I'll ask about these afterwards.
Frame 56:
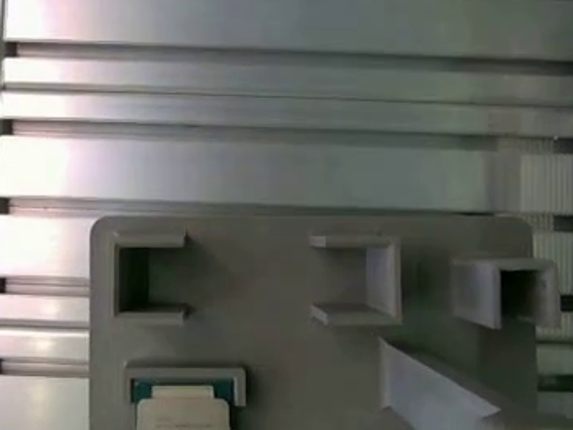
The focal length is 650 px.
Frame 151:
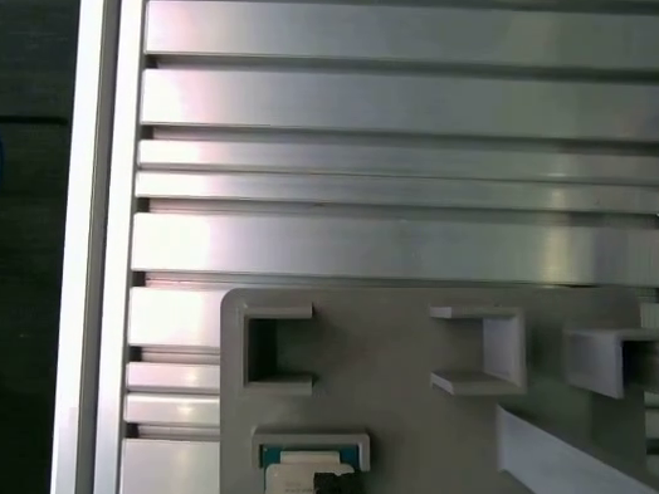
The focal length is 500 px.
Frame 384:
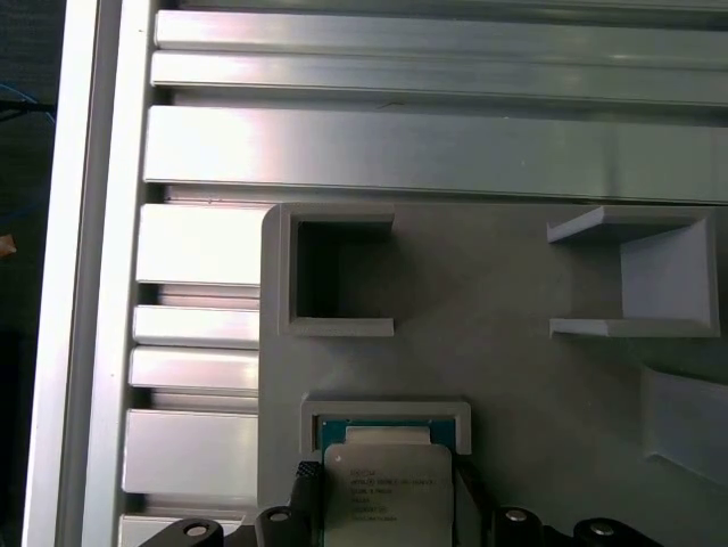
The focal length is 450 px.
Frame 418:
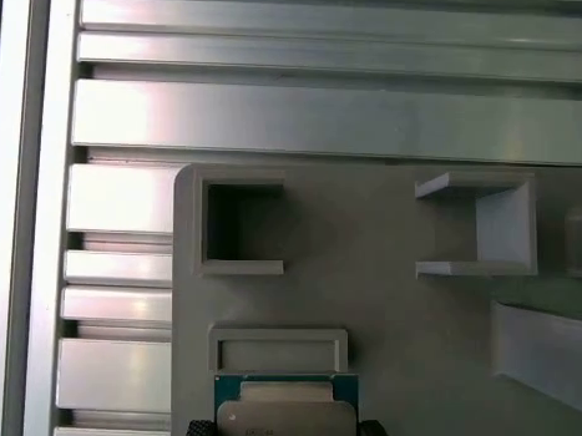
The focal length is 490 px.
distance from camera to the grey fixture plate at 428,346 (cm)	22
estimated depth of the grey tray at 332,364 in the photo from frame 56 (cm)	32
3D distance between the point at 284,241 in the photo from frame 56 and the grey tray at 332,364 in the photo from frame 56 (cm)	6
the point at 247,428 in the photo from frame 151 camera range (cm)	25
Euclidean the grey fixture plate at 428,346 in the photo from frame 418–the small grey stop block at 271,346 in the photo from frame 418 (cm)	7
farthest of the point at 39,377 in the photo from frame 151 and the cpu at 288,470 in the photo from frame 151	point at 39,377 in the photo from frame 151
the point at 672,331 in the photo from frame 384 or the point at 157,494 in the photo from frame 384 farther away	point at 157,494 in the photo from frame 384
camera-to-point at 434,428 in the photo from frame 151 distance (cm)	25
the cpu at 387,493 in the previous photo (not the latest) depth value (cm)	14
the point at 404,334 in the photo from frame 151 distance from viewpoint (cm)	25
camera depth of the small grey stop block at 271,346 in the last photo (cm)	20
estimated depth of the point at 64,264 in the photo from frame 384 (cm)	17
